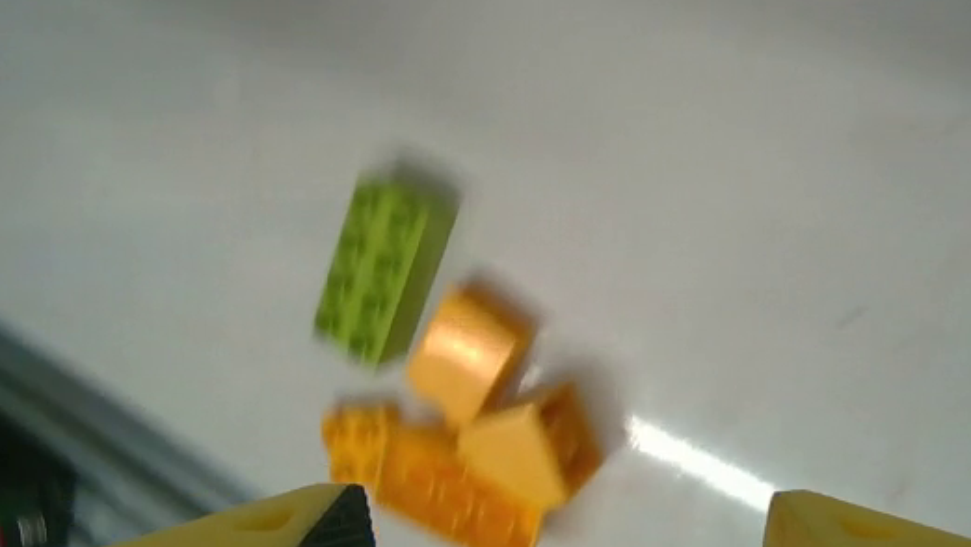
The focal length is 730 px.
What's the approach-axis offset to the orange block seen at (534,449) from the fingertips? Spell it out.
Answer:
Ten centimetres.
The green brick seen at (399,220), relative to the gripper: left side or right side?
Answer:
Left.
